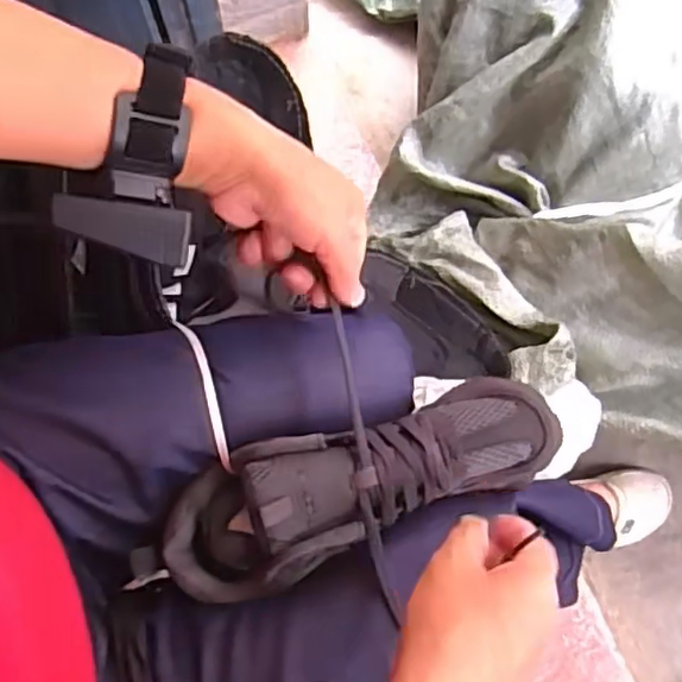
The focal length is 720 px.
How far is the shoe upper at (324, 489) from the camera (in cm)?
43.5
